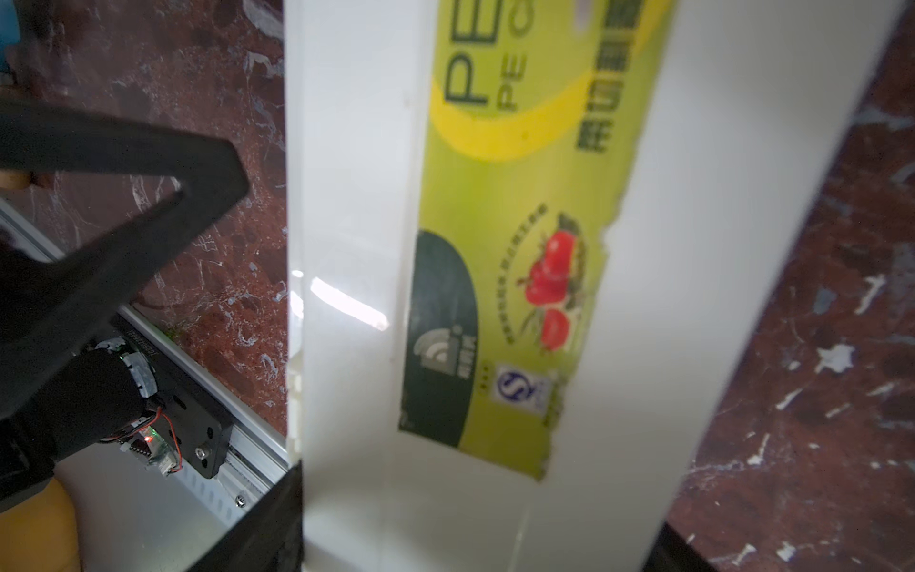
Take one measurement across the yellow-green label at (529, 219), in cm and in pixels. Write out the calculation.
Actual size ≈ 2.9 cm
Opposite edges: (422, 191), (601, 238)
Size in pixels = √((601 - 422)² + (238 - 191)²) = 185 px
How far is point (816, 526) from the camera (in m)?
0.127
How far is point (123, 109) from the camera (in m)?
0.212
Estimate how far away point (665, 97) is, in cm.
4.2
